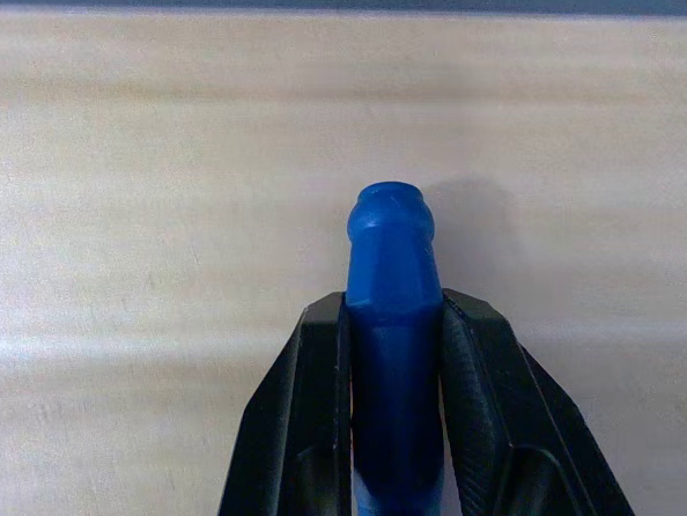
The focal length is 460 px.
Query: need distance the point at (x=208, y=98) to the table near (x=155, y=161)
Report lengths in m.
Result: 0.025
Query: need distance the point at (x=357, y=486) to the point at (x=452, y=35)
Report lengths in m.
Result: 0.133
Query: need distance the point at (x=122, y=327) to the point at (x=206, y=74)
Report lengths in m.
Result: 0.080
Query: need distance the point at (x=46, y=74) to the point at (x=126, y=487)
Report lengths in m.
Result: 0.123
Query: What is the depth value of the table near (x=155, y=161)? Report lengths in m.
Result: 0.129
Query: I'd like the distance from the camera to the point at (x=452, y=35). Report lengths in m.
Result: 0.144
